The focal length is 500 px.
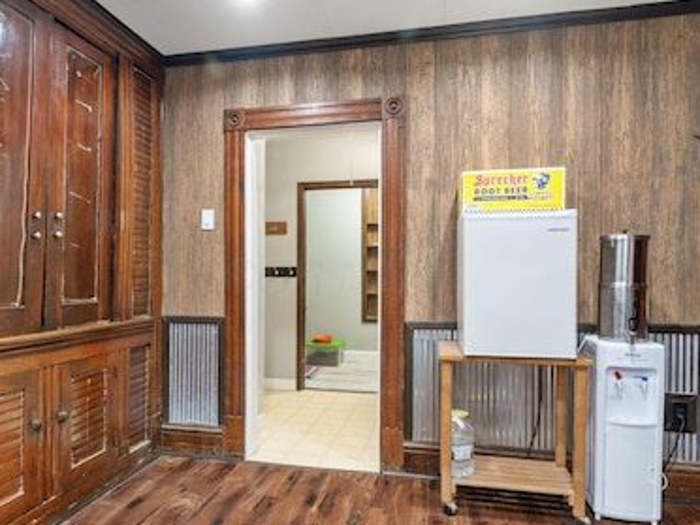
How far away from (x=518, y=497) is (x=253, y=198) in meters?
2.24

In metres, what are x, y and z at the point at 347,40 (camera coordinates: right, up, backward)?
(-0.03, 1.28, -2.93)

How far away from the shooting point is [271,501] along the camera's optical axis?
2472 millimetres

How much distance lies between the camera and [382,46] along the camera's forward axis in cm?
294

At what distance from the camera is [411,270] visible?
290 centimetres

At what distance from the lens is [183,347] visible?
3097 millimetres

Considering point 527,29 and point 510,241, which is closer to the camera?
point 510,241

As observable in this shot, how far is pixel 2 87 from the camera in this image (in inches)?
76.2

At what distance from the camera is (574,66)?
279 cm

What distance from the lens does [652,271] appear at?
2699 millimetres

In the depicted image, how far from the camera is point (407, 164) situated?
9.54 feet

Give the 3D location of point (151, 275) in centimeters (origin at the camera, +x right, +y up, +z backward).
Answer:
(-125, -8, -302)

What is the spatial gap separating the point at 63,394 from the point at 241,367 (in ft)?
3.46

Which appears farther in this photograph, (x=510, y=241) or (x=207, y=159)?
(x=207, y=159)

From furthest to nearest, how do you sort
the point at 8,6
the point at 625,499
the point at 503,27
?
the point at 503,27 → the point at 625,499 → the point at 8,6

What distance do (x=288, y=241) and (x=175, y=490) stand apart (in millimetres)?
2832

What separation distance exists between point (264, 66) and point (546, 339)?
2.21 meters

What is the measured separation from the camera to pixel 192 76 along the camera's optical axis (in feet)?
10.3

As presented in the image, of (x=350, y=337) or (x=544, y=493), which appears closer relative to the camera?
(x=544, y=493)

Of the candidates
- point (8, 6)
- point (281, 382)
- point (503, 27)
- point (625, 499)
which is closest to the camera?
point (8, 6)

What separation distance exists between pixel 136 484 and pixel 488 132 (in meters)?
2.73

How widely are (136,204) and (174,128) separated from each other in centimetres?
60

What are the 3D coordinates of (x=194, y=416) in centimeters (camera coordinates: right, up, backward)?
(-99, -98, -307)
